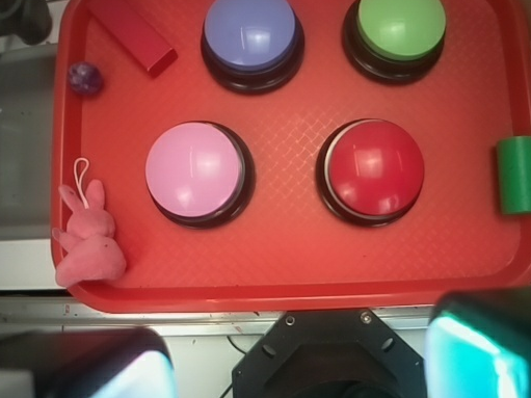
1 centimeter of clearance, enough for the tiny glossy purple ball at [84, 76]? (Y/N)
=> N.
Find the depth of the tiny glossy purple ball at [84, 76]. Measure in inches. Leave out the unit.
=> 10.3
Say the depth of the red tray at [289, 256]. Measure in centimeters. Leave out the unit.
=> 28.3
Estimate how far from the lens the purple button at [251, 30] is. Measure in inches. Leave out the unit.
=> 10.0
